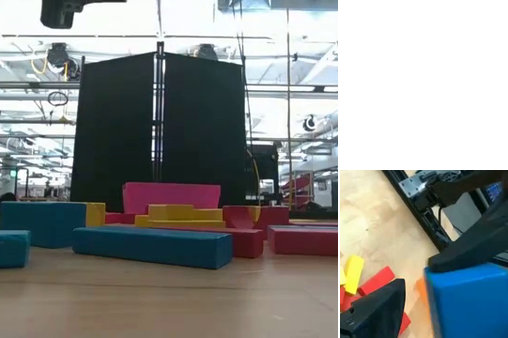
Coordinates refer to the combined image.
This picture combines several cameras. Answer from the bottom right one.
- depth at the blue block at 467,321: 0.082 m
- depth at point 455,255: 0.095 m
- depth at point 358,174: 0.555 m
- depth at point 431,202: 0.642 m
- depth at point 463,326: 0.082 m
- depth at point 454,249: 0.099 m
